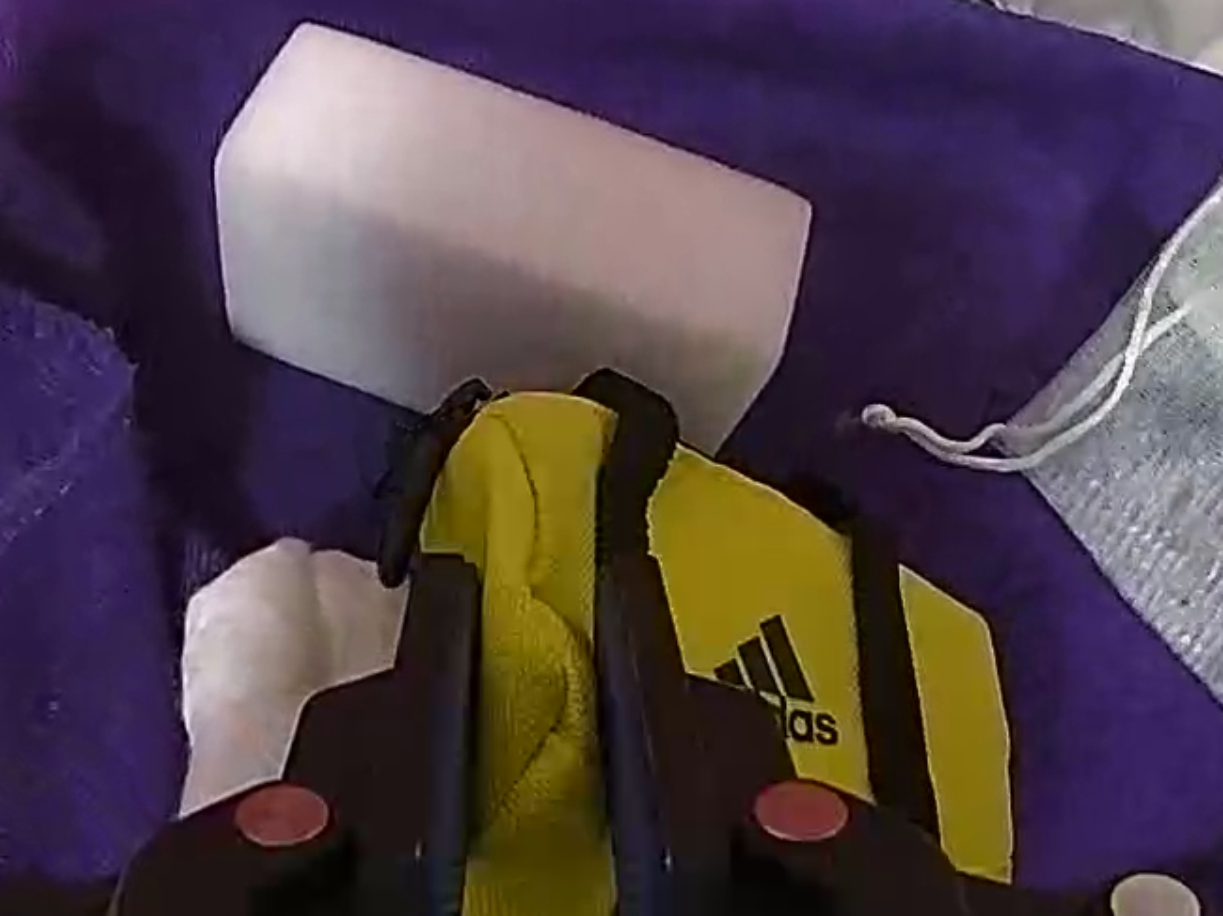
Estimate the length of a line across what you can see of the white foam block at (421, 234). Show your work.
Actual size: about 8.1 cm
Edges: (216, 163), (779, 359)
Size in pixels = sqrt((779 - 216)^2 + (359 - 163)^2) = 596 px
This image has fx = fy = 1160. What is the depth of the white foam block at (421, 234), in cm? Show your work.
Distance = focal length * actual size / size in pixels = 1160 * 8.1 / 596 = 15.8 cm
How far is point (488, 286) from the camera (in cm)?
15.7
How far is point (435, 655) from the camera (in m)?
0.101
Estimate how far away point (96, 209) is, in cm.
17.0
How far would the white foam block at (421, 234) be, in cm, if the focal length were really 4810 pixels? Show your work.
Distance = focal length * actual size / size in pixels = 4810 * 8.1 / 596 = 65.4 cm
